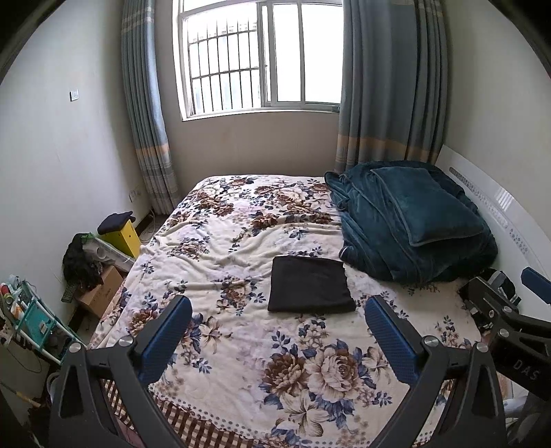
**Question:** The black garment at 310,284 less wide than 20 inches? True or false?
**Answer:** true

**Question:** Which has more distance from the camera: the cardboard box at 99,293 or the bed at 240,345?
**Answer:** the cardboard box

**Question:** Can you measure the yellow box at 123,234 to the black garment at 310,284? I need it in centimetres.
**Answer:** 160.6 centimetres

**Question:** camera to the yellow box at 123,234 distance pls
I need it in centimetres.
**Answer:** 150.3 centimetres

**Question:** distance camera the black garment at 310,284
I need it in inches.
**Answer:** 31.4 inches

